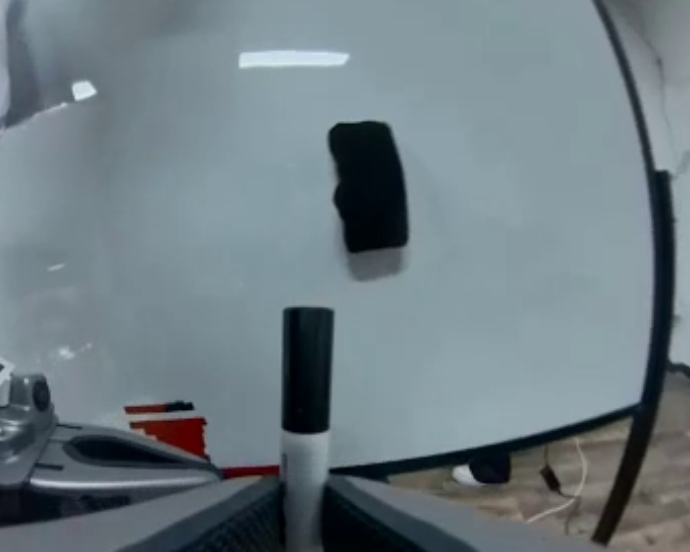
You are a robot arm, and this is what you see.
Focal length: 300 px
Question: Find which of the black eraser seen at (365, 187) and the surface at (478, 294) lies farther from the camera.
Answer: Looks like the surface at (478, 294).

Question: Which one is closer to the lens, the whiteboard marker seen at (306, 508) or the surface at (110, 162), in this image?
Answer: The whiteboard marker seen at (306, 508) is nearer.

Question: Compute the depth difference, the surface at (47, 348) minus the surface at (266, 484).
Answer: Approximately 19.2 centimetres.

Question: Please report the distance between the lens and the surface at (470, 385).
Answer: It's 32.0 centimetres away.

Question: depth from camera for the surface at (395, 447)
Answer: Roughly 31.8 centimetres from the viewpoint.

